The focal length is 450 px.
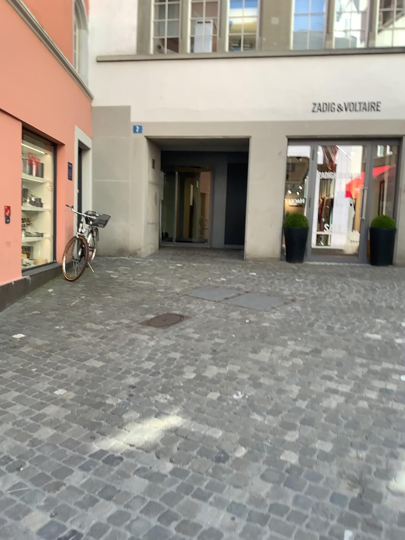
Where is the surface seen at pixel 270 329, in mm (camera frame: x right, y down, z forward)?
(659, 599, 4445)

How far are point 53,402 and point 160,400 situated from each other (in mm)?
695

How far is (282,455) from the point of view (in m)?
2.36

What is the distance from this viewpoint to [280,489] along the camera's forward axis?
2098 mm

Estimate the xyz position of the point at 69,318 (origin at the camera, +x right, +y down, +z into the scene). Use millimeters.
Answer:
(-1413, 529, 4750)

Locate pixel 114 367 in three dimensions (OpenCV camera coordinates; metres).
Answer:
(-0.70, 0.77, 3.50)

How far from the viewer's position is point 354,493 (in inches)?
81.6

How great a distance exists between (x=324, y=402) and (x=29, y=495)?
182 centimetres

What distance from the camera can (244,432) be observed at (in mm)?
2578

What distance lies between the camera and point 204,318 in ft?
15.7

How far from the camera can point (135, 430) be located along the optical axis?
259 centimetres

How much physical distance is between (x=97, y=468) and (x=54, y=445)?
346mm

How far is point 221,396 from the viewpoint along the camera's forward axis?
3021 millimetres

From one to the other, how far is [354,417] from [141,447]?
1292mm

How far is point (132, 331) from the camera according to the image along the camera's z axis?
14.3 feet

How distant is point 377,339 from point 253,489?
2455mm

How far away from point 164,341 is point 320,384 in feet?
4.87

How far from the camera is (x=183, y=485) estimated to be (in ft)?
6.95
